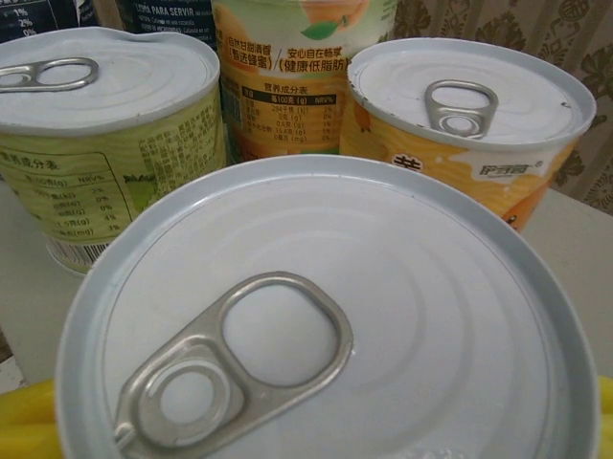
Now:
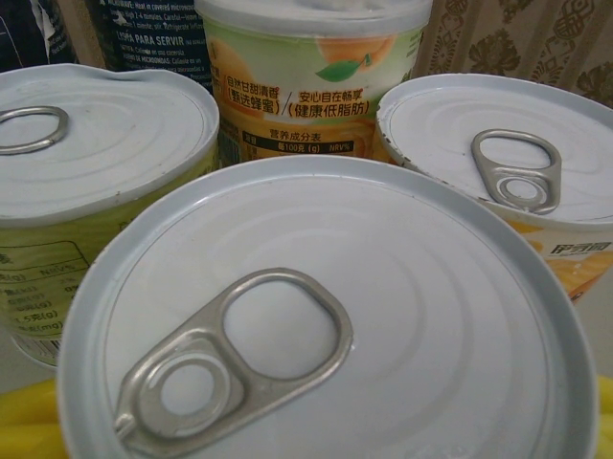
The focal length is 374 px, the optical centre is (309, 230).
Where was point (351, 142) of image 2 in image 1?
[333, 96]
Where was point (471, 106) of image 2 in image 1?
[435, 62]
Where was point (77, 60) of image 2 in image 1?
[102, 26]
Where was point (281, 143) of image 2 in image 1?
[273, 96]
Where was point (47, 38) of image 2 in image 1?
[78, 7]
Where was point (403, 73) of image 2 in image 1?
[379, 35]
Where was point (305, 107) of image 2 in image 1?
[292, 62]
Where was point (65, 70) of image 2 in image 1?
[94, 32]
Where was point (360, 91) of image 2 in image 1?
[339, 49]
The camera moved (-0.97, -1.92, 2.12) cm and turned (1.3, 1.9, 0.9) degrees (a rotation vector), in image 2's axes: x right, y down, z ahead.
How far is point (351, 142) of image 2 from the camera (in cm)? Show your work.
Same point in image 1: (333, 96)
Lens distortion: small
Corrected for the turn = (333, 96) rotated by (-1.3, -1.9, -0.9) degrees = (318, 105)
Parallax in y = 105 - 142 = -37 px
Pixels from centre = 105 - 230 = -125 px
Depth = (focal length * move down - pixels from centre * move ahead) / parallax = (374 * (-1.92) - (-125) * 2.12) / (-37) = (-718.08 - (-265)) / (-37) = -453.08 / (-37) = 12.2 cm
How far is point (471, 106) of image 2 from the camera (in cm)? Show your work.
Same point in image 1: (435, 62)
Lens distortion: small
Corrected for the turn = (435, 62) rotated by (-1.3, -1.9, -0.9) degrees = (418, 72)
Parallax in x = 418 - 471 = -53 px
Pixels from centre = 418 - 309 = 109 px
Depth = (focal length * move right - pixels from centre * move ahead) / parallax = (374 * (-0.97) - 109 * 2.12) / (-53) = (-362.78 - 231.08) / (-53) = -593.86 / (-53) = 11.2 cm
